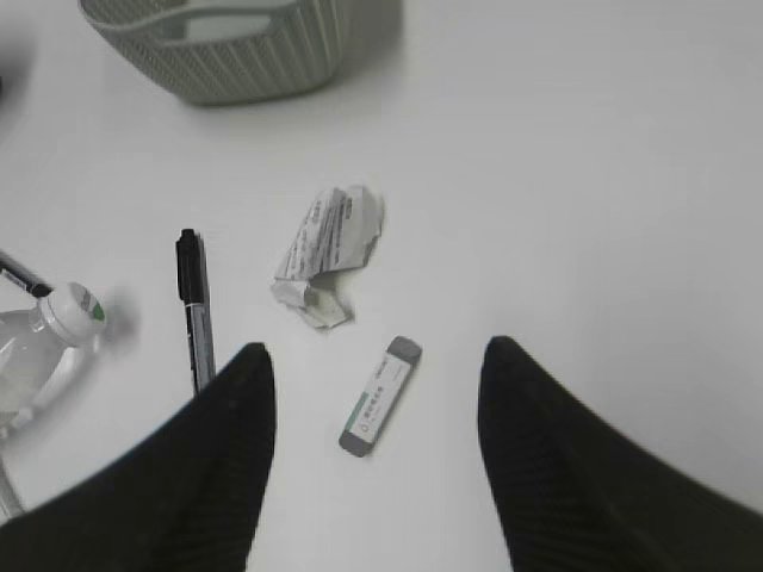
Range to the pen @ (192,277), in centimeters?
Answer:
33.5cm.
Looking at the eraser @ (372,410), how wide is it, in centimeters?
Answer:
1.7cm.
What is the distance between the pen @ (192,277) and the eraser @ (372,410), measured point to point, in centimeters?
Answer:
13.0cm.
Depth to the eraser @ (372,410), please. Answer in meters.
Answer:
0.294m.
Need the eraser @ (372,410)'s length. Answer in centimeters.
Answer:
6.4cm.
